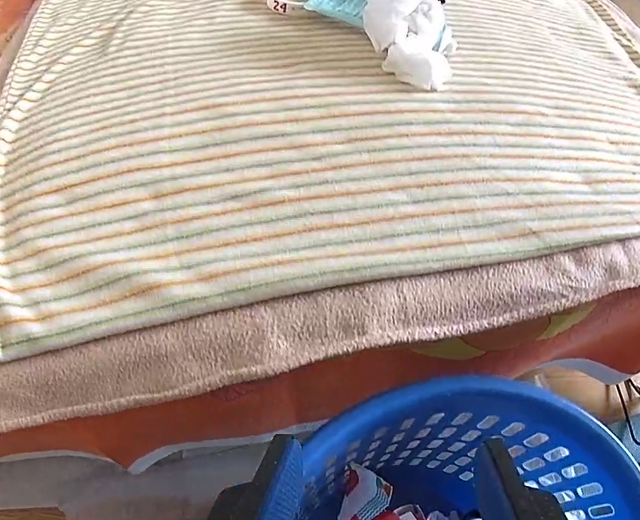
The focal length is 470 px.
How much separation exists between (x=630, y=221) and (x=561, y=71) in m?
0.149

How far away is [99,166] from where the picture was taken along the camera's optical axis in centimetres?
22.1

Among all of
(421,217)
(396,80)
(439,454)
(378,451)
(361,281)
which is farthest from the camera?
(439,454)

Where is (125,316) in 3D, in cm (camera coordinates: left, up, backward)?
(8.0, -2.0, -17.8)

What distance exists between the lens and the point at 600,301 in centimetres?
22.3

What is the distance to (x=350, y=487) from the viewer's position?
318mm

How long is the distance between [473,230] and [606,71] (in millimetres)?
252

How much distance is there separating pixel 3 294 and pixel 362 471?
0.253 meters

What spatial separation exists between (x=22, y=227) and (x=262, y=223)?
0.411 feet

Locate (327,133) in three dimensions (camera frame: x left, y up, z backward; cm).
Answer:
(-0.3, 6.7, -24.1)

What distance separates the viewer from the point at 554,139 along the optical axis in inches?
10.18

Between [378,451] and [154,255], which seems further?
[378,451]

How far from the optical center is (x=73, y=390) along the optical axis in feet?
0.573

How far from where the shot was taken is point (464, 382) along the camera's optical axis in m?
0.229

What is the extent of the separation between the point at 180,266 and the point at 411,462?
0.909 feet

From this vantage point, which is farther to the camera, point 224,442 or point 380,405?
point 224,442

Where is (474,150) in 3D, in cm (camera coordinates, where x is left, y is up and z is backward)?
(-8.3, 6.2, -24.2)

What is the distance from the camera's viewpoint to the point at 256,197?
21.6 centimetres

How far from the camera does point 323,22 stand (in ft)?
1.000

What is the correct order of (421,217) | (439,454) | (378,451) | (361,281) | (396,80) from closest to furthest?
(361,281), (421,217), (396,80), (378,451), (439,454)

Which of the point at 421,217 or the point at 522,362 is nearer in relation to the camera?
the point at 421,217

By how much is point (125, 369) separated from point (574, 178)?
0.256 meters

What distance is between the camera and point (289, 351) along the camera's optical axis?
0.182 meters
